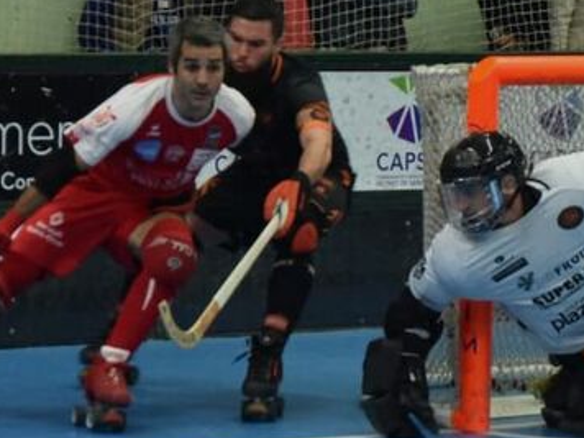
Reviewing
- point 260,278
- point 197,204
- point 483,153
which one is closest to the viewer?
point 483,153

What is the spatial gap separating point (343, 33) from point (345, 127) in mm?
467

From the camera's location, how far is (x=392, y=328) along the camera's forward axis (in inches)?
531

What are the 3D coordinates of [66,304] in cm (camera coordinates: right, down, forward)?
(-95, 36, 1708)

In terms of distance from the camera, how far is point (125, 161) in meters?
13.9

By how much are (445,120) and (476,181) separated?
4.82ft

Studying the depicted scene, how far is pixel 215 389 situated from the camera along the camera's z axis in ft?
49.7

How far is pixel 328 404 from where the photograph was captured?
14558 millimetres

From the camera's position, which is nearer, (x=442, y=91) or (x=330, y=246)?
(x=442, y=91)

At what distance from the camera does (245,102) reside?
13873mm

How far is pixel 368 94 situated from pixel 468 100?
449 centimetres

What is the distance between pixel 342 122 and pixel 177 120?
4325 mm

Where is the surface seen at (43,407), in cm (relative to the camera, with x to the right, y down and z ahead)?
(-88, 67, 1434)

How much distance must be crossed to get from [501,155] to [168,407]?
236 cm

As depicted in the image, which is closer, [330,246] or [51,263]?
[51,263]

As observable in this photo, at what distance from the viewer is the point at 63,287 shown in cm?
1705

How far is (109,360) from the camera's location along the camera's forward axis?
13.4m

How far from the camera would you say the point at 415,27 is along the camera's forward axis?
61.3ft

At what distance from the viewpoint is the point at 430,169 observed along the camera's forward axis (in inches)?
559

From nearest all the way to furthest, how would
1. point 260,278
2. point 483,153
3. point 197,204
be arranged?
point 483,153, point 197,204, point 260,278

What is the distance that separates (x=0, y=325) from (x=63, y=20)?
1.37 metres

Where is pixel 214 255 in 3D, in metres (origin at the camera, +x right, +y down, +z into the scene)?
(-0.33, 0.15, 17.45)
